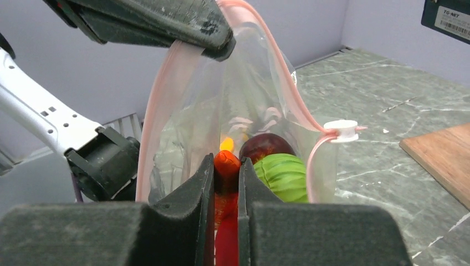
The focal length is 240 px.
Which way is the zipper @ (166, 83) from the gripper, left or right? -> left
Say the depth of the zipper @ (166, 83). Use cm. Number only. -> 11.0
